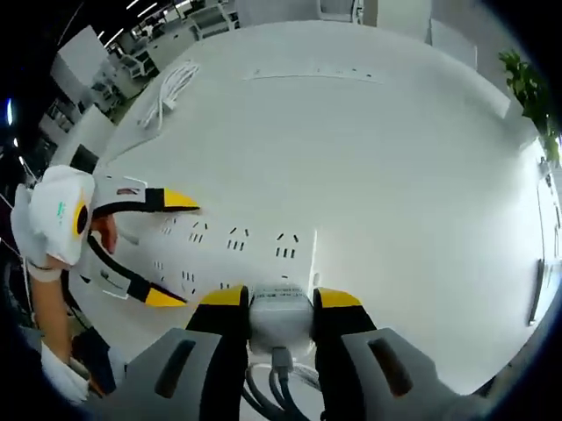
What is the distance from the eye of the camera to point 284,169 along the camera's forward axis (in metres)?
0.214

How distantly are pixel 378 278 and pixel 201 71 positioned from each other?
1.902ft

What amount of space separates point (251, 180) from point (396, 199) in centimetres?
17.0

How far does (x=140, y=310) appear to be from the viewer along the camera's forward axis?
0.176m

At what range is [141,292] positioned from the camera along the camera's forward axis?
0.132m

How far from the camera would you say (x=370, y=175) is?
0.196 meters

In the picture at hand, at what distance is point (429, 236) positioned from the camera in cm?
16.0

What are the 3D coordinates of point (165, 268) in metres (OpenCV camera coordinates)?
(-0.124, 0.064, 0.164)

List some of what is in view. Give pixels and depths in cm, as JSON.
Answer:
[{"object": "charger", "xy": [280, 314], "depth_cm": 8.2}]

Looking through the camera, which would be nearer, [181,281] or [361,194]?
[181,281]

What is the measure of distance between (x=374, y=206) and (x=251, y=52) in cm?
49.1

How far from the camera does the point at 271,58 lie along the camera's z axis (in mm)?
328

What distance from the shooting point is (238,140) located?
0.241 m

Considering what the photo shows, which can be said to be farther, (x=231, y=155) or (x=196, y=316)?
(x=231, y=155)

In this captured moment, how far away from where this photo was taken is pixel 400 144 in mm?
204

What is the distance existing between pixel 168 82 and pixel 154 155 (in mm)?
200

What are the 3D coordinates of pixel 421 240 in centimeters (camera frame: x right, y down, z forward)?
(15.5, 3.5, 16.1)

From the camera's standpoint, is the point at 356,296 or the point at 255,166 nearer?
the point at 356,296
